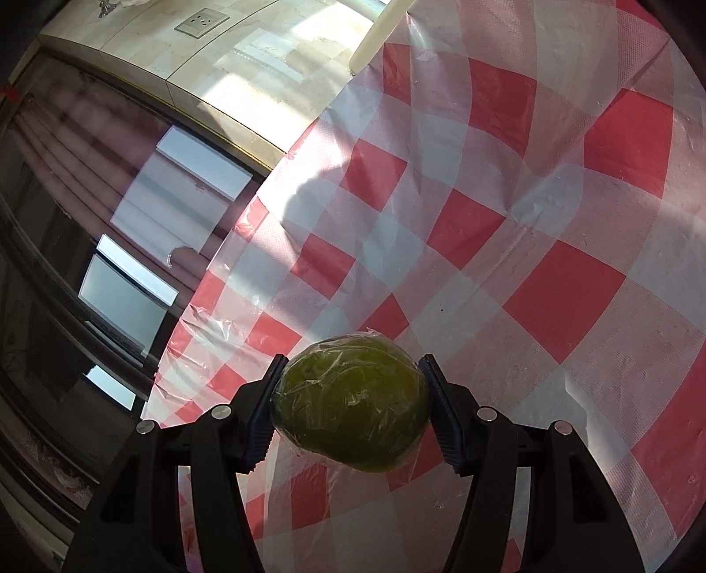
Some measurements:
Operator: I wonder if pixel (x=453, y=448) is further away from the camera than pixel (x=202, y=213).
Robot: Nope.
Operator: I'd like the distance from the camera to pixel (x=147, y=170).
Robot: 153.2 centimetres.
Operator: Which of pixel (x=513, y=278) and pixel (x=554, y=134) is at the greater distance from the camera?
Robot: Pixel (x=513, y=278).
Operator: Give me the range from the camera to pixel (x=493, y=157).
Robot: 15.9 centimetres.
